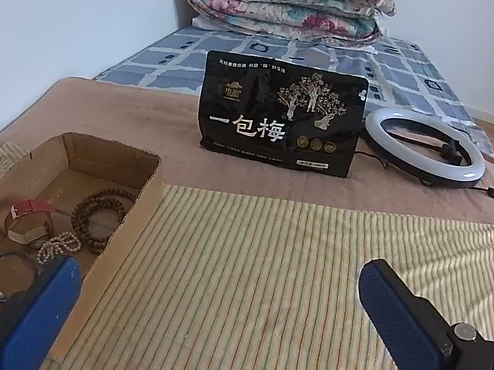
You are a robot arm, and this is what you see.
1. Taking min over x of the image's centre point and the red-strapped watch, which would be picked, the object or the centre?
the object
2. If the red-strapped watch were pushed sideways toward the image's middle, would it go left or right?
right
